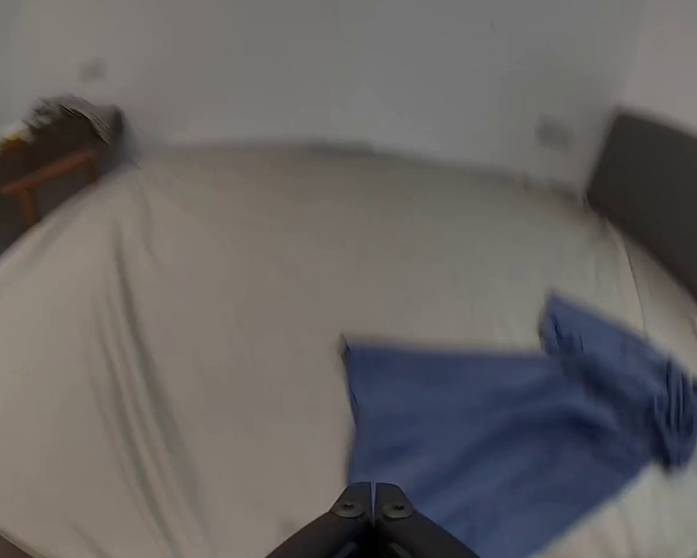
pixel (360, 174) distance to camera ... 69.5 cm.
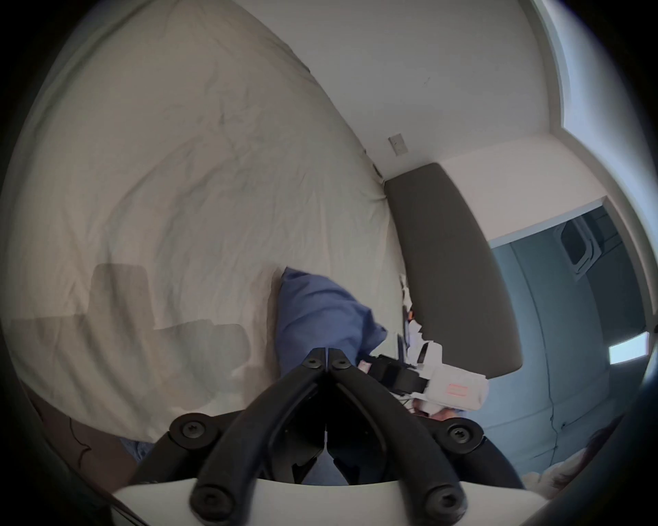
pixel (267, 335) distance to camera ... 19.0 cm.
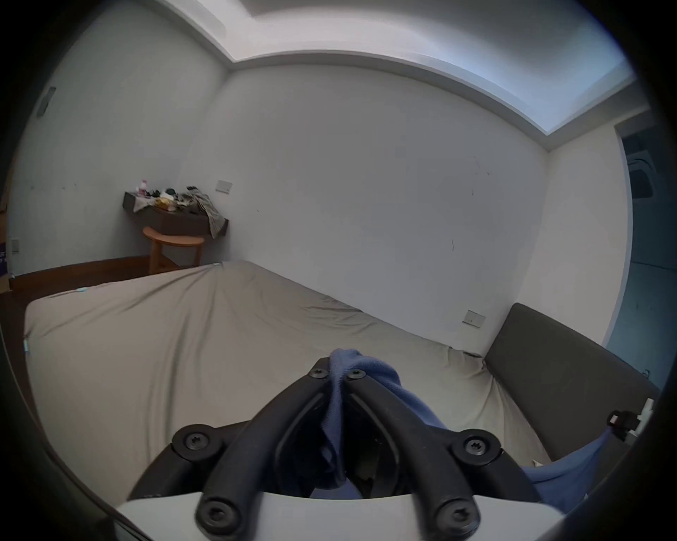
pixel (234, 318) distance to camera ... 72.3 cm.
